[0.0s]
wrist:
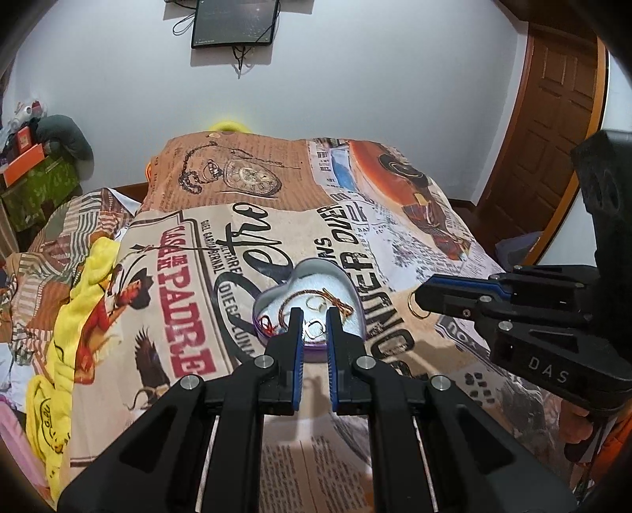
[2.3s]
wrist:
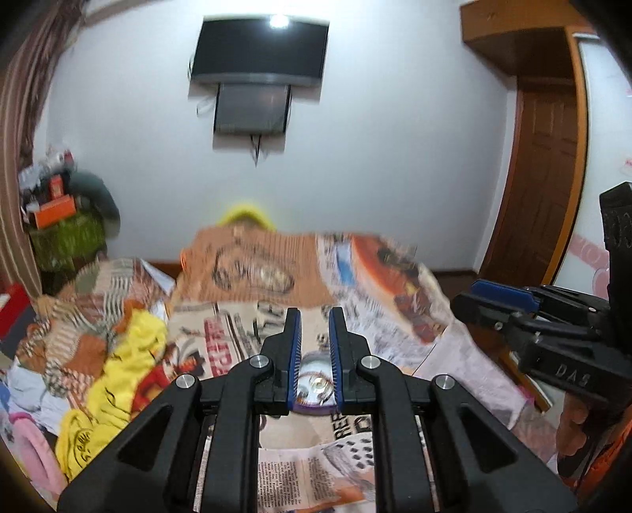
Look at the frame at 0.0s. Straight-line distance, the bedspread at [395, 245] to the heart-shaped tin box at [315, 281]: 14.9 centimeters.
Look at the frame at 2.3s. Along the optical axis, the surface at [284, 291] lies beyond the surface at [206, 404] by 55.2 centimeters.
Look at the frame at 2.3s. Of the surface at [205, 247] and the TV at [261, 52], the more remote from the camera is the TV at [261, 52].
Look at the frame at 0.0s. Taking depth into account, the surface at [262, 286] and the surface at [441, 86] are 172.7 centimeters apart.
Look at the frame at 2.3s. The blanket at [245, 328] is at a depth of 44.9 centimeters.
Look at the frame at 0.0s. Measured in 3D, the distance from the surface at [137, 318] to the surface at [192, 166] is 35.9 centimeters.
